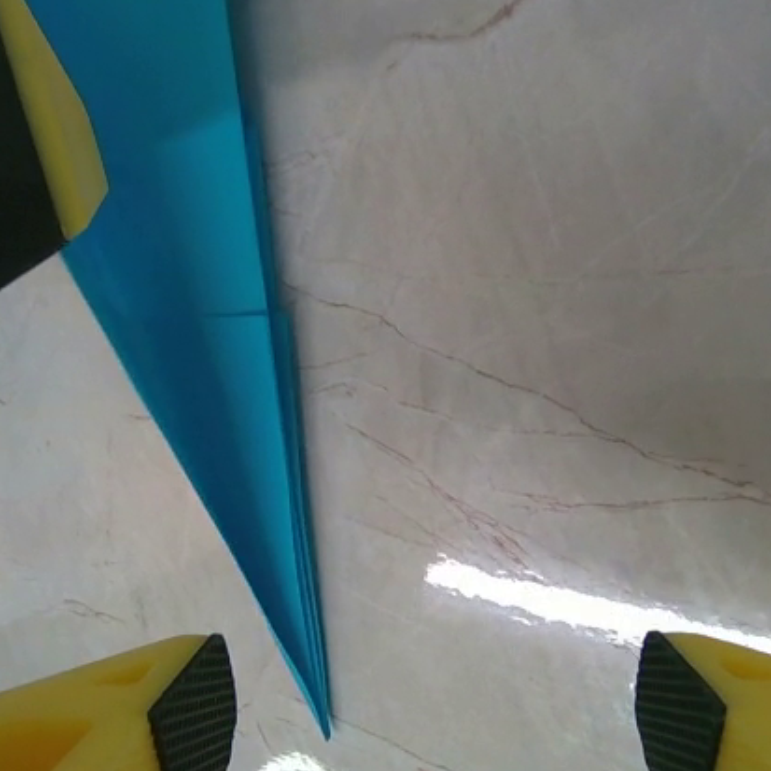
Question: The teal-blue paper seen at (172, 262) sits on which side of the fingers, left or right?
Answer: Pretty sure it's left.

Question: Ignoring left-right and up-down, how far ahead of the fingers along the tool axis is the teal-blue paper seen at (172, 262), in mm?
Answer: Looks like 93 millimetres.

